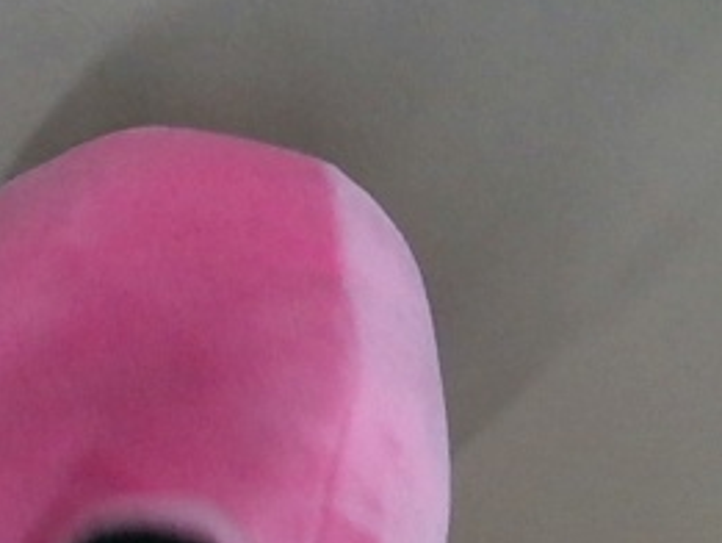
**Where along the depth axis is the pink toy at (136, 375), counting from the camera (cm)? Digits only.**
17.1

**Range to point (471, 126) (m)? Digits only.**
0.292

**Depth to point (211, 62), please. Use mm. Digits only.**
275

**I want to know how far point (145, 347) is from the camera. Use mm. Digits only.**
174

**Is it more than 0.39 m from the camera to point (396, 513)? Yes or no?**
No.

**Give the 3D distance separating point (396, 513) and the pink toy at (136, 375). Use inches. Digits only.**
2.3

